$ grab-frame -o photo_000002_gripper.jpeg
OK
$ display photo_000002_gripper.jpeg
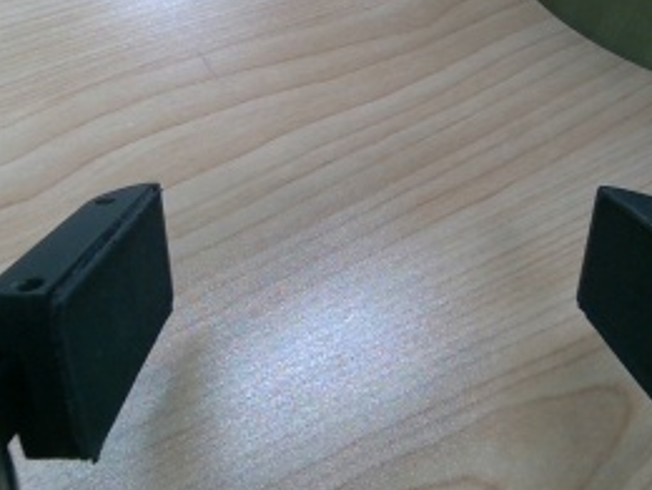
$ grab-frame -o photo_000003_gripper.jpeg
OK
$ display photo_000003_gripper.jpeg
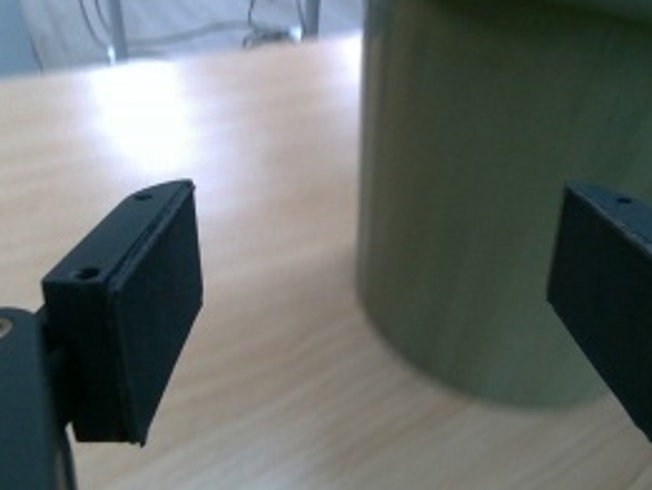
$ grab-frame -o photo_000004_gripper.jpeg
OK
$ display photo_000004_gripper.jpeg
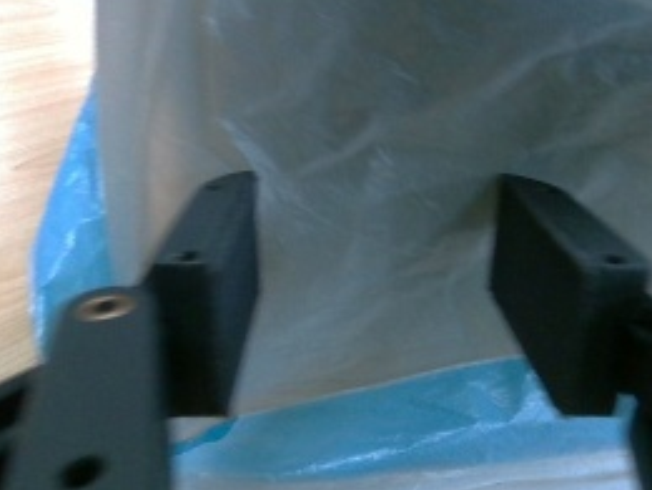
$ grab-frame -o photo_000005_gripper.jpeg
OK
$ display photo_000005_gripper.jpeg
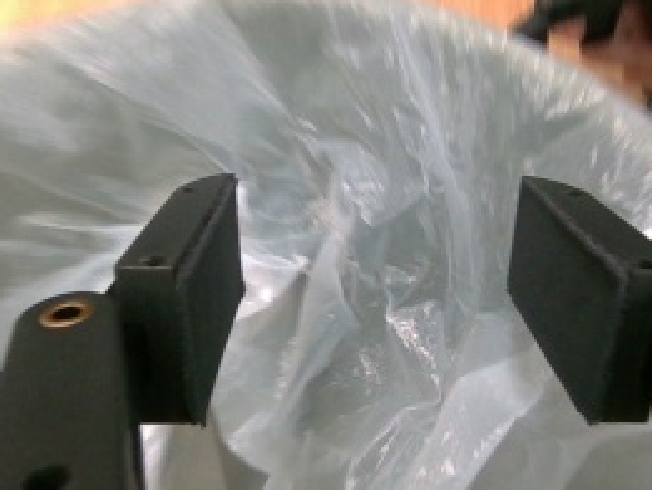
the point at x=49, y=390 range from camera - 0.062 meters
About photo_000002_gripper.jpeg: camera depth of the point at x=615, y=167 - 0.150 meters
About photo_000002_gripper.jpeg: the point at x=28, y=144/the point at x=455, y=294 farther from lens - the point at x=28, y=144
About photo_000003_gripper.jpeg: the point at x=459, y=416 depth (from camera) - 0.255 meters
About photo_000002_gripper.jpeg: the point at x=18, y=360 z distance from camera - 0.068 meters
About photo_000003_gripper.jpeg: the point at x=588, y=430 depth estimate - 0.252 meters
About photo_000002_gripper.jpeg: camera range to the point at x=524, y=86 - 0.167 meters
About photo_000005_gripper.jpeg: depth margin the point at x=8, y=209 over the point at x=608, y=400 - 0.056 meters
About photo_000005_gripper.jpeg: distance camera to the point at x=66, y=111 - 0.137 meters
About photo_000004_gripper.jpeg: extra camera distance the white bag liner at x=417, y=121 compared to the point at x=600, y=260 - 0.022 meters
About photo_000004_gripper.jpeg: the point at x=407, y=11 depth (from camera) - 0.090 meters
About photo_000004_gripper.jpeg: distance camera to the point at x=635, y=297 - 0.076 meters
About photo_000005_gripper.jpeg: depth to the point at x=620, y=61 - 0.264 meters
